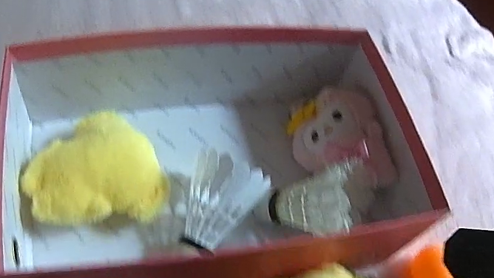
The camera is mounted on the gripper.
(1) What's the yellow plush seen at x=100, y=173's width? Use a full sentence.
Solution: The width of the yellow plush seen at x=100, y=173 is 9.8 cm.
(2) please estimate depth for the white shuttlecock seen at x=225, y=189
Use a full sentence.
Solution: Relative to the camera, the white shuttlecock seen at x=225, y=189 sits at a depth of 30.4 cm.
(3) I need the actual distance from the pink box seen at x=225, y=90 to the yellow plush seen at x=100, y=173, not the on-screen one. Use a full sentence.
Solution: From the pink box seen at x=225, y=90 to the yellow plush seen at x=100, y=173 it is 13.9 cm.
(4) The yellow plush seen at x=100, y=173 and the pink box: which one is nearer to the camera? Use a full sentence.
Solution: From the camera's viewpoint, the closer of the yellow plush seen at x=100, y=173 and the pink box is the yellow plush.
